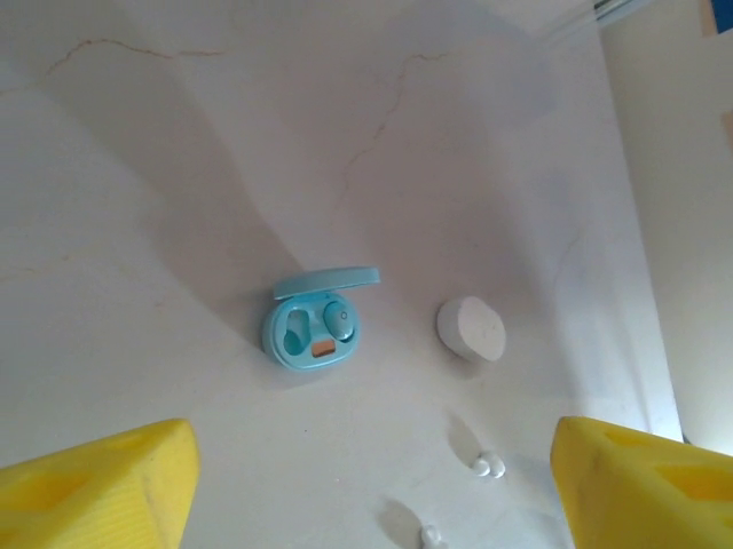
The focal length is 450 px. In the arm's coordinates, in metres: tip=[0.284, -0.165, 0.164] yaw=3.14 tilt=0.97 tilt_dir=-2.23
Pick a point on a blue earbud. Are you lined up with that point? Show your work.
Blue earbud: at (337, 315)
Spot straight below the gripper: (155, 417)
Offset right in the image ≈ 0.083 m
Offset up in the image ≈ 0.052 m
Image right, in the arm's axes = (cos(yaw), sin(yaw)) = (cos(3.14), sin(3.14)) = (-1.000, 0.002)
Image up, in the arm's axes = (-sin(yaw), cos(yaw)) = (-0.002, -1.000)
Move = offset right * image right + offset up * image up = 0.083 * (-1.000, 0.002) + 0.052 * (-0.002, -1.000) = (-0.083, -0.052) m
Goal = tip + move = (0.284, -0.165) + (-0.083, -0.052) = (0.201, -0.217) m
Distance to move = sqrt((-0.083)^2 + (-0.052)^2) = 0.098 m
Lined up (within 0.02 m)? 0.098 >= 0.02, so no
